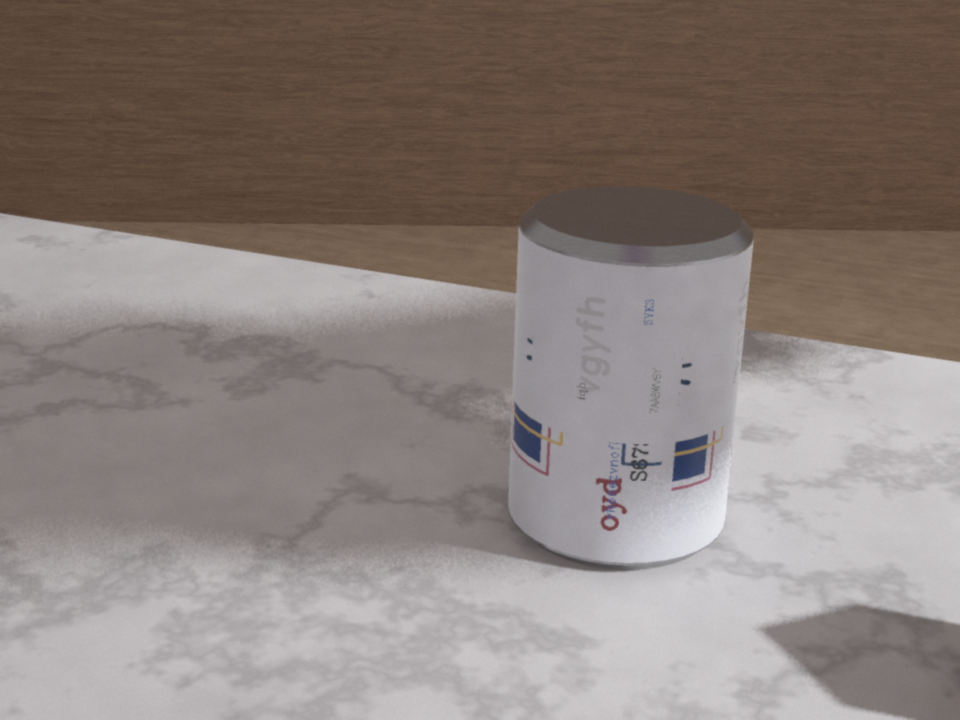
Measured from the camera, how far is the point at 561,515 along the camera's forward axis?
46.0 cm

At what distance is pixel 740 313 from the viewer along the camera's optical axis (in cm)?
44.7

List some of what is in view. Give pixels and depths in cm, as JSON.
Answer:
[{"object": "can", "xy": [626, 373], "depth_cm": 43.4}]

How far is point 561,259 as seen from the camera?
0.430 meters

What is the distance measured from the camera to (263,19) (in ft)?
11.908

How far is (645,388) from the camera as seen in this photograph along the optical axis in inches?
17.17

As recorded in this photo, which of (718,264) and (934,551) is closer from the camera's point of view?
(718,264)

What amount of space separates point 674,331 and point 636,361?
0.048 feet

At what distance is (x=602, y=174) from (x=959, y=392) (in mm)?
3261

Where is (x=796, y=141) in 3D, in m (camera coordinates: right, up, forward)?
(0.843, 0.582, 3.815)

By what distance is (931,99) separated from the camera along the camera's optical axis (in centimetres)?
378.8

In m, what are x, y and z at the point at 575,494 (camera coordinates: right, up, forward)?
(0.030, -0.043, 0.455)

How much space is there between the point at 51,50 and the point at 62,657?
3.476 m

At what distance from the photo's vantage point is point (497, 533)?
0.485 meters

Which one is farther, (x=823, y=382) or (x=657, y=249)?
(x=823, y=382)

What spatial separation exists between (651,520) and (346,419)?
0.157 m

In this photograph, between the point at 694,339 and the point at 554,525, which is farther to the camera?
the point at 554,525

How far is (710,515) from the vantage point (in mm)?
467
